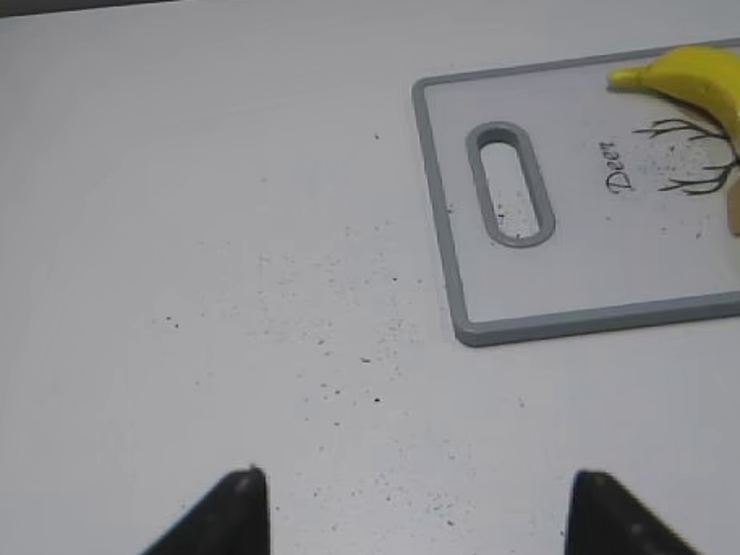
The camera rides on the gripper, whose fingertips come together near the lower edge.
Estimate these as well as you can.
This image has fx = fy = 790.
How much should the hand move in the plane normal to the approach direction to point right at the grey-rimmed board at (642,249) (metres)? 0.127 metres right, then 0.044 metres down
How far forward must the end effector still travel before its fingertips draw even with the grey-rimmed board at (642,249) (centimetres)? 32.1 centimetres
